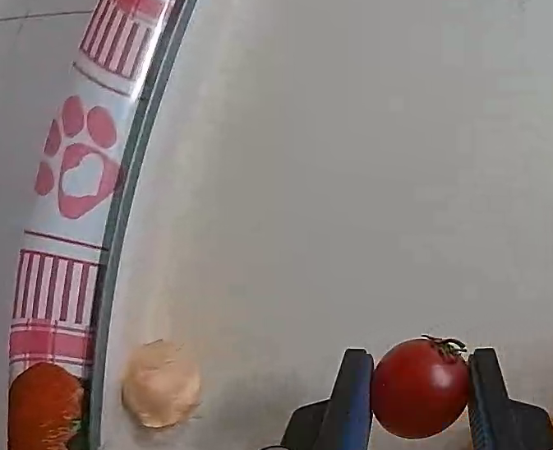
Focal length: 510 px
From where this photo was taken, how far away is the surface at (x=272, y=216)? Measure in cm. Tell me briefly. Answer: From the lens, the surface at (x=272, y=216) is about 18.9 centimetres away.
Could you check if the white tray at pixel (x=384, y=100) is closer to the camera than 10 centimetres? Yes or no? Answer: no
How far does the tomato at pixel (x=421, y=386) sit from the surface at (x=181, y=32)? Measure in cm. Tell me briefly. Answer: Going straight from the surface at (x=181, y=32) to the tomato at pixel (x=421, y=386) covers 14.4 centimetres.
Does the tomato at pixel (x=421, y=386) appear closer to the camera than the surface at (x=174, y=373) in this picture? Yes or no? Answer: yes
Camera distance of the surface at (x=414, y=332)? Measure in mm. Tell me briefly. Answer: The camera is separated from the surface at (x=414, y=332) by 171 millimetres.
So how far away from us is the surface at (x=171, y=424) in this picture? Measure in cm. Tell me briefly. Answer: The surface at (x=171, y=424) appears at a camera distance of 18.3 centimetres.
